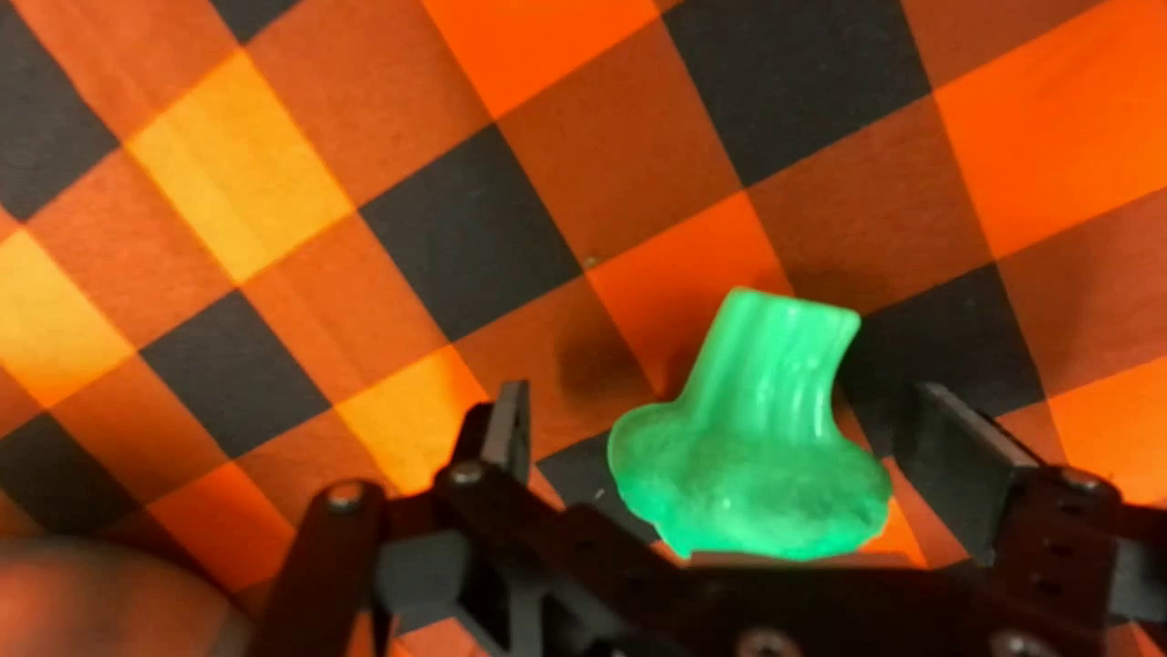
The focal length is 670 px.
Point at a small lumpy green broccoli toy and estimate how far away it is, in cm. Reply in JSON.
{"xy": [739, 471], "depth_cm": 12.8}
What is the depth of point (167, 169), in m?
0.164
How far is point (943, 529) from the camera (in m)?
0.179
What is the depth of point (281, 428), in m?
0.192
